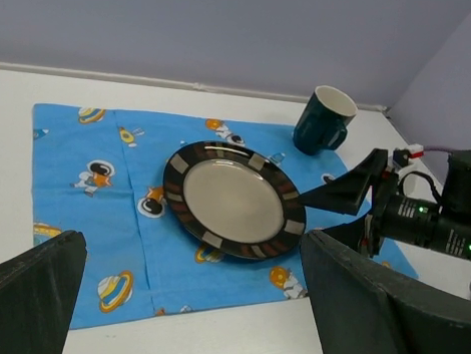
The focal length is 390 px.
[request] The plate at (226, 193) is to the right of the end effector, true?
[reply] yes
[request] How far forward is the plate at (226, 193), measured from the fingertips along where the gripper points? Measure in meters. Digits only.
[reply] 0.289
